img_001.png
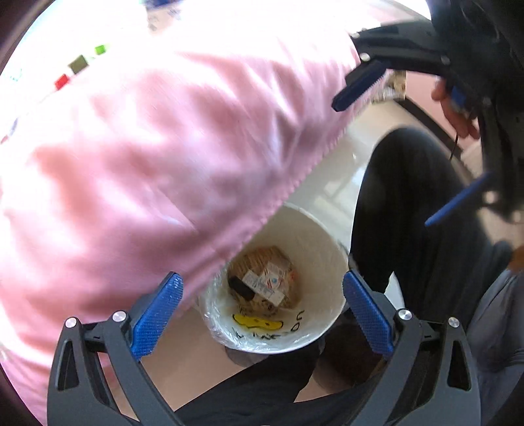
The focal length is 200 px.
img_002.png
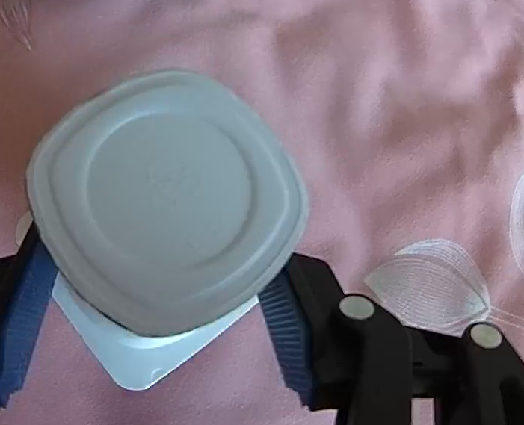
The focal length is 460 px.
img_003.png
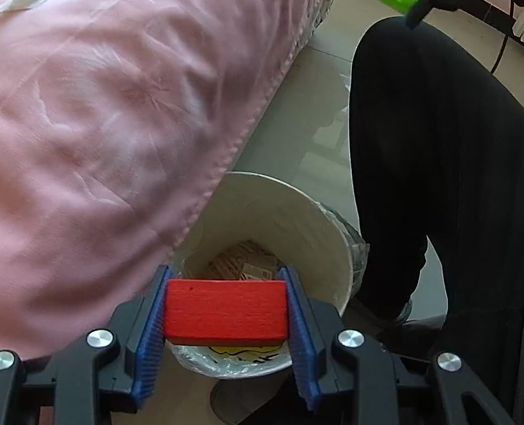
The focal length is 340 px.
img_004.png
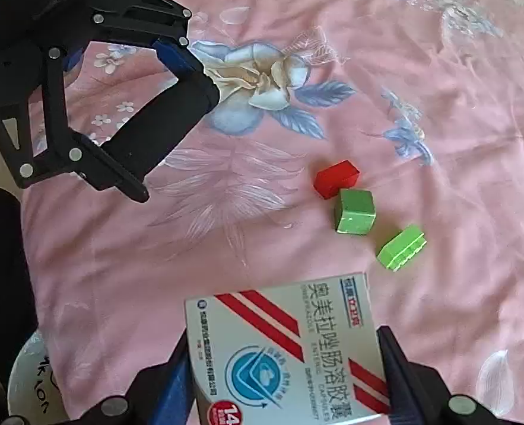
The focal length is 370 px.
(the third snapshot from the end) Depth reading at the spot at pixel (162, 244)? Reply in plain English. Its depth is about 2.9 inches.
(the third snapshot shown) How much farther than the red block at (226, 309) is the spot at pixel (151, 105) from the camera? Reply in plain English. It's 4.0 inches farther away.
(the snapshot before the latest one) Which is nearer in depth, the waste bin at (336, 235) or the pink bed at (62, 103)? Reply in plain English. The pink bed is closer.
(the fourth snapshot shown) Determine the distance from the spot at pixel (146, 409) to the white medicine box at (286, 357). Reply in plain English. I get 1.6 inches.
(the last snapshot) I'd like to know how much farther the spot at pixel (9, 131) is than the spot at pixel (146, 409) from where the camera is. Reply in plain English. 3.1 inches farther.
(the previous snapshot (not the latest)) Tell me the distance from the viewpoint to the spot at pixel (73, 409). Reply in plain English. It's 2.1 inches away.
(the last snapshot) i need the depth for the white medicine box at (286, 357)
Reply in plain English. About 3.7 inches from the camera.
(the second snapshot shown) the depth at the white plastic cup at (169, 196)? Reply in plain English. Looks like 3.0 inches.
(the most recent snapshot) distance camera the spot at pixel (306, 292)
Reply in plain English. Maybe 4.0 inches.
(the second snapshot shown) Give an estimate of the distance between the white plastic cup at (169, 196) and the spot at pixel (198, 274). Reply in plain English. Roughly 0.6 inches in a straight line.
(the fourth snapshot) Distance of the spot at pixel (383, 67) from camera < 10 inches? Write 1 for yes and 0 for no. 0
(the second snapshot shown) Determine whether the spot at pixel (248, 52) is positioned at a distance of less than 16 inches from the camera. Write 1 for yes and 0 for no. 1
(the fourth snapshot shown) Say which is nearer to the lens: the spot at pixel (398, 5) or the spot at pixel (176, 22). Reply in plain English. Looks like the spot at pixel (176, 22).
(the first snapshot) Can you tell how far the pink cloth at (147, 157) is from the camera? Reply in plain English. The camera is 3.6 inches from the pink cloth at (147, 157).
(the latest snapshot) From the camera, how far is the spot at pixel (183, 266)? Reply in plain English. Roughly 11.0 inches from the viewpoint.
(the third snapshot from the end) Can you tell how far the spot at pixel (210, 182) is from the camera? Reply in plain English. Its depth is about 3.1 inches.
